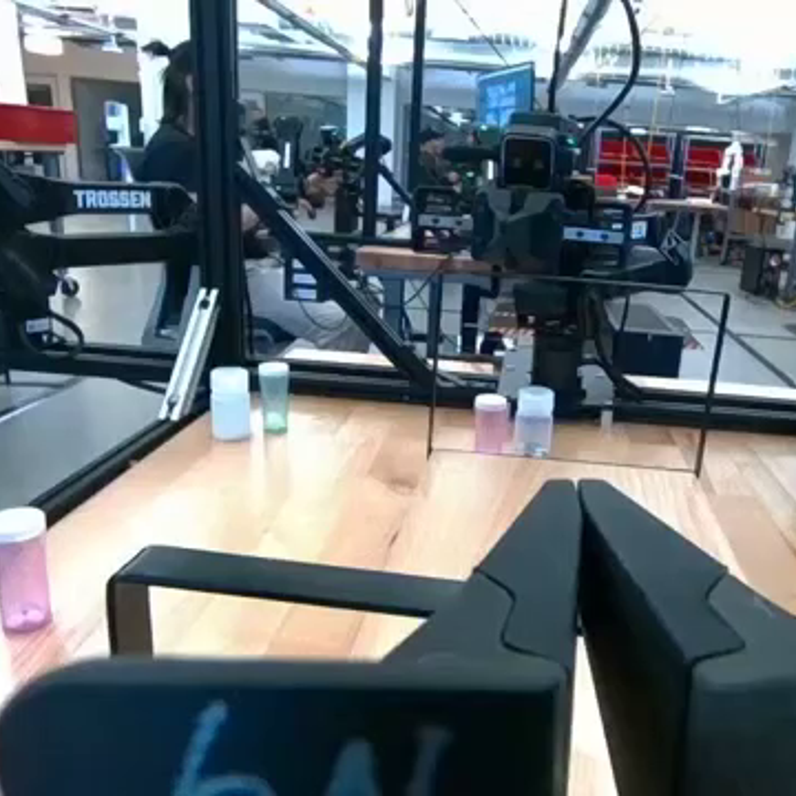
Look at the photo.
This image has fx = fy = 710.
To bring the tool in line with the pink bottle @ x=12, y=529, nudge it left.
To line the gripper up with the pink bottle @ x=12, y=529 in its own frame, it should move 264 mm left and 136 mm down.
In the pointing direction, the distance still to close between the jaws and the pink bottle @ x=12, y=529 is 216 mm.
